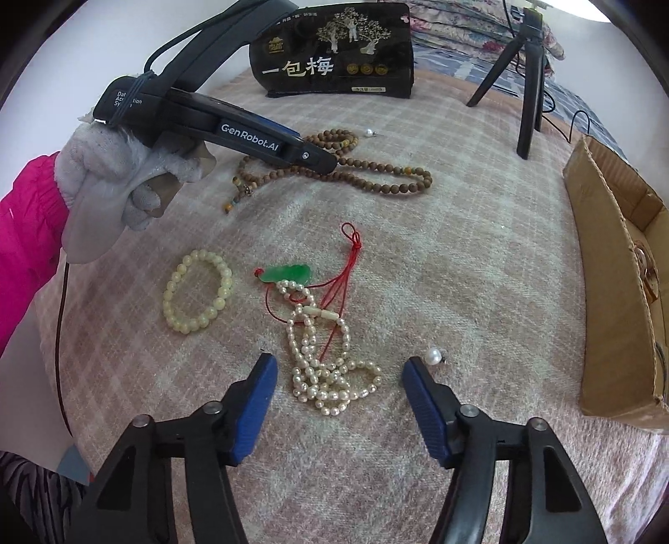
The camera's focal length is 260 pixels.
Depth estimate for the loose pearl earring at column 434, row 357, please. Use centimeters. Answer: 11.9
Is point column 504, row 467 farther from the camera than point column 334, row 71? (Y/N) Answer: N
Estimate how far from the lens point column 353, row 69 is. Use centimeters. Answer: 24.9
